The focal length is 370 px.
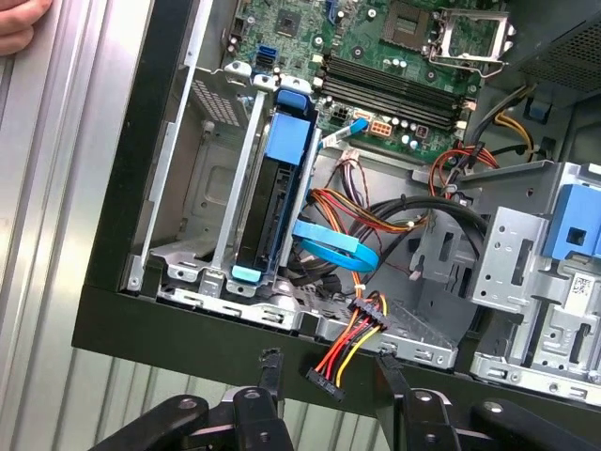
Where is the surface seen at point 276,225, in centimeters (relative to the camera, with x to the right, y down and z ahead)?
(-1.4, -0.3, 22.3)

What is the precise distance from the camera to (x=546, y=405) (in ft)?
0.708

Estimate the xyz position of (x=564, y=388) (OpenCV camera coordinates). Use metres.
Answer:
(0.161, 0.096, 0.224)

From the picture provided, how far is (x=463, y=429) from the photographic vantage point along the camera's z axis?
103 mm

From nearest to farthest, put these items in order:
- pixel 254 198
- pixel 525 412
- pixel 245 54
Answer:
1. pixel 525 412
2. pixel 254 198
3. pixel 245 54

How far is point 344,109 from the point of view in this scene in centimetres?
35.1

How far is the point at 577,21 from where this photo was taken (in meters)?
0.258

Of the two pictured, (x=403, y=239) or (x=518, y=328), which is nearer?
(x=518, y=328)

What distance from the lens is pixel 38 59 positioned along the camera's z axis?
354 millimetres

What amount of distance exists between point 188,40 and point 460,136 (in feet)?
0.897

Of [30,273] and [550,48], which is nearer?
[550,48]

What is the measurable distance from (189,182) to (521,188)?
0.280 m

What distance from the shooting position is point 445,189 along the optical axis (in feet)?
1.105

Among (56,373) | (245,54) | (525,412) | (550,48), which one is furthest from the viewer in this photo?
(56,373)

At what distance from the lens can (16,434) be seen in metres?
0.369

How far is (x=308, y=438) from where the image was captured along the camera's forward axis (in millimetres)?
383

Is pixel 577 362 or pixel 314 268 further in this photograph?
pixel 314 268

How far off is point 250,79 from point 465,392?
219 mm

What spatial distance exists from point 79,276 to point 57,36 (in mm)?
234

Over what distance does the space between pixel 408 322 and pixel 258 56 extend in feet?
0.886

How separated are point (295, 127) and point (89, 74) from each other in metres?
0.263

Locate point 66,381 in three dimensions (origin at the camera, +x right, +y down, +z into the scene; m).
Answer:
(-0.236, 0.152, 0.371)

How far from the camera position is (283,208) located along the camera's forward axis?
223mm
